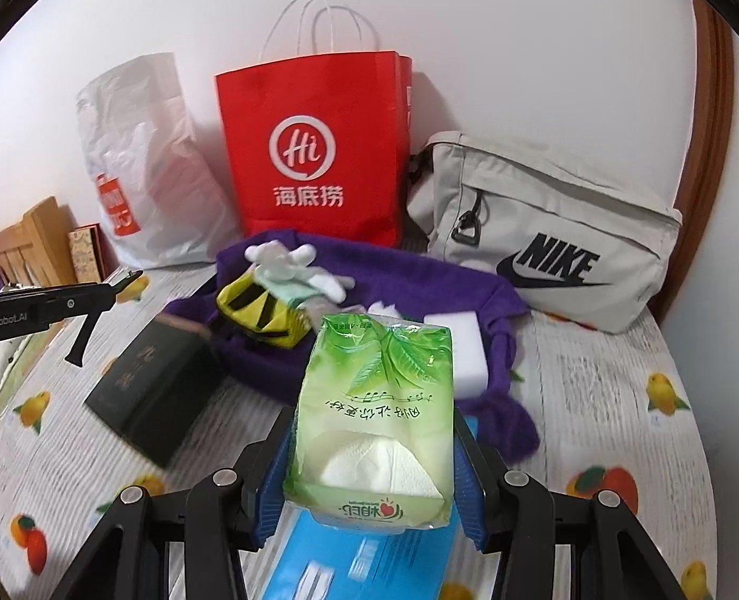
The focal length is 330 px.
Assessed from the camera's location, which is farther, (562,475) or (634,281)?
(634,281)

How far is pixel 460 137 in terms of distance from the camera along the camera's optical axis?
0.31m

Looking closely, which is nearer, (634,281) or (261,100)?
(634,281)

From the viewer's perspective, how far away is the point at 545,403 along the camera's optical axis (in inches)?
10.21

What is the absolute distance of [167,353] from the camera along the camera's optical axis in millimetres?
231

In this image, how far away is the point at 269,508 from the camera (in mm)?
68

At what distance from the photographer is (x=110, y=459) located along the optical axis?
0.680ft

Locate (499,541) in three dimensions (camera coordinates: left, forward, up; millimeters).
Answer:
(-30, 56, -55)

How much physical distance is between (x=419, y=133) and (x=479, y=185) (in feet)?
0.55

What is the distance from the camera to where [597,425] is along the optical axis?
0.773 ft

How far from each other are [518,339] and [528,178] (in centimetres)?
17.6

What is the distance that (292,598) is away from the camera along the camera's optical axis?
0.353ft

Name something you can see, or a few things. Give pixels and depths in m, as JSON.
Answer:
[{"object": "green leaf-print pack", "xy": [372, 416], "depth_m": 0.098}]

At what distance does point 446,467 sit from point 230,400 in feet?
0.79

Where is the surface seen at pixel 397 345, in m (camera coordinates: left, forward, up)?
(-0.010, 0.119, -0.017)

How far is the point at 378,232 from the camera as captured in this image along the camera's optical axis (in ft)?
1.37
